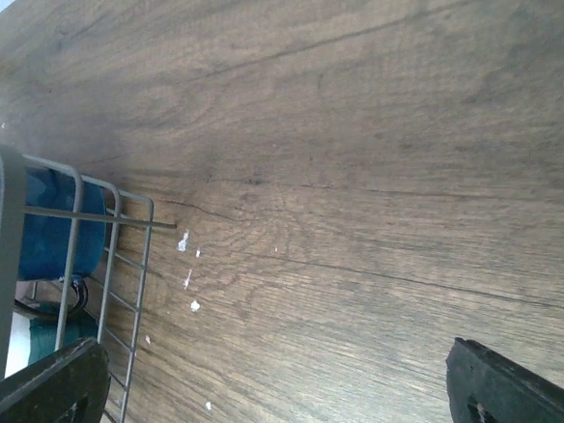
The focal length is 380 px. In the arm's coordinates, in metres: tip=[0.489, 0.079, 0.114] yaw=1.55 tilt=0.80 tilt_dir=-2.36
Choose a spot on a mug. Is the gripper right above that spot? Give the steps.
Mug: pixel (51, 189)
Where the gripper would land: (402, 315)
Offset right in the picture ~ -0.230 m
Offset up in the picture ~ 0.075 m
Picture right, in the arm's axes = (cos(yaw), sin(yaw)) = (cos(1.55), sin(1.55)) = (0.021, 1.000)
Picture up, in the arm's axes = (-sin(yaw), cos(yaw)) = (-1.000, 0.021)
Move = offset right * picture right + offset up * picture up = -0.230 * (0.021, 1.000) + 0.075 * (-1.000, 0.021) = (-0.080, -0.228) m
Goal = tip + move = (0.489, 0.079) + (-0.080, -0.228) = (0.409, -0.149) m
Distance to move = sqrt((-0.080)**2 + (-0.228)**2) = 0.242 m
Lined up (within 0.02 m)? 0.242 >= 0.02, so no
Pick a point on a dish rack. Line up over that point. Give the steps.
Dish rack: pixel (14, 162)
Where the gripper would land: (402, 315)
Offset right in the picture ~ -0.139 m
Offset up in the picture ~ 0.070 m
Picture right, in the arm's axes = (cos(yaw), sin(yaw)) = (cos(1.55), sin(1.55)) = (0.021, 1.000)
Picture up, in the arm's axes = (-sin(yaw), cos(yaw)) = (-1.000, 0.021)
Move = offset right * picture right + offset up * picture up = -0.139 * (0.021, 1.000) + 0.070 * (-1.000, 0.021) = (-0.073, -0.138) m
Goal = tip + move = (0.489, 0.079) + (-0.073, -0.138) = (0.416, -0.059) m
Distance to move = sqrt((-0.073)**2 + (-0.138)**2) = 0.156 m
Already lined up (within 0.02 m)? 0.156 >= 0.02, so no
